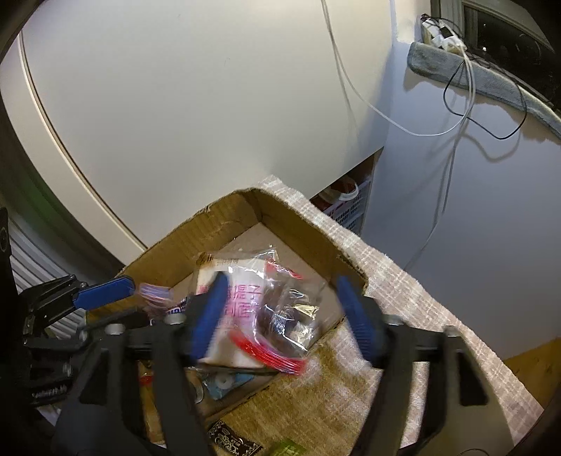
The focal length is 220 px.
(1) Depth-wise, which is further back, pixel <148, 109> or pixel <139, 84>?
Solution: Farther: pixel <148, 109>
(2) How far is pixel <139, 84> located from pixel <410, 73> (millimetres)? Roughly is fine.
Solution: approx 533mm
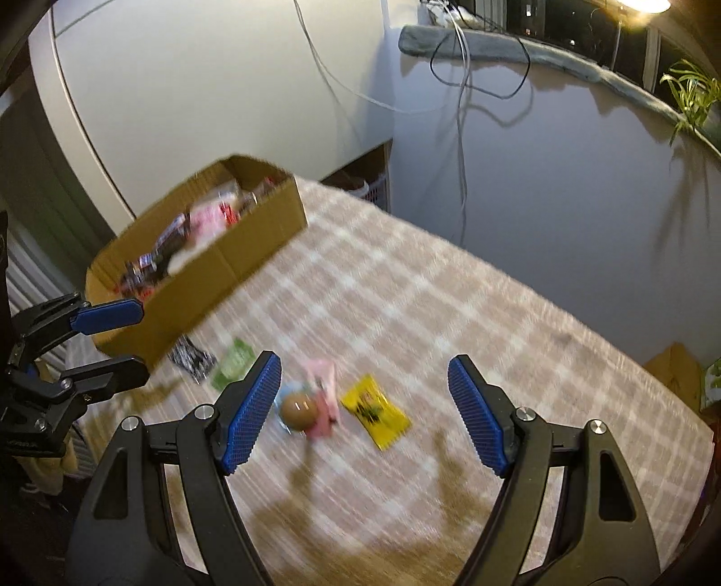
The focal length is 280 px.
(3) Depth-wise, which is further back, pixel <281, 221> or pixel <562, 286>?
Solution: Farther: pixel <562, 286>
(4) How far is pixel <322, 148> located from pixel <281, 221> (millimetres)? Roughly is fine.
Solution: approx 362mm
